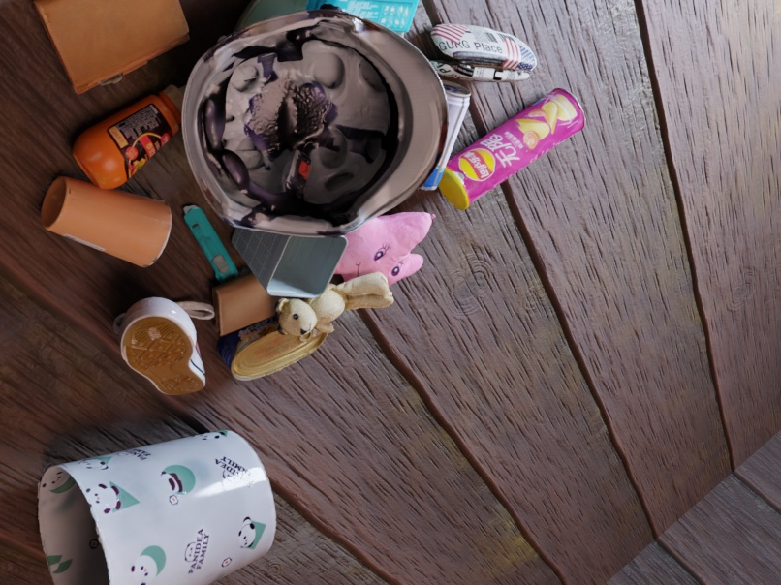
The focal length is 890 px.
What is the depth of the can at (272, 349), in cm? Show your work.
Edges: (228, 369), (325, 332)
Physical size parallel to the image plane: about 14.1 cm
Apparent size = sqrt((325 - 228)^2 + (369 - 332)^2) = 104 px
Distance from the camera = focal length * physical size / apparent size = 890 * 14.1 / 104 = 120.7 cm
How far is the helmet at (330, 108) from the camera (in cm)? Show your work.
Edges: (182, 122), (446, 122)
Physical size parallel to the image plane: about 27.2 cm
Apparent size = 446 - 182 = 264 px
Distance from the camera = focal length * physical size / apparent size = 890 * 27.2 / 264 = 91.7 cm
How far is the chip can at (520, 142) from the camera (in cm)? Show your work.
Edges: (442, 195), (577, 101)
Physical size parallel to the image plane: about 22.5 cm
Apparent size = sqrt((577 - 442)^2 + (195 - 101)^2) = 165 px
Distance from the camera = focal length * physical size / apparent size = 890 * 22.5 / 165 = 121.4 cm
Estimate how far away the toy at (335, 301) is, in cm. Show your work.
Edges: (278, 324), (390, 290)
Physical size parallel to the image plane: about 15.2 cm
Apparent size = sqrt((390 - 278)^2 + (324 - 290)^2) = 117 px
Distance from the camera = focal length * physical size / apparent size = 890 * 15.2 / 117 = 115.6 cm
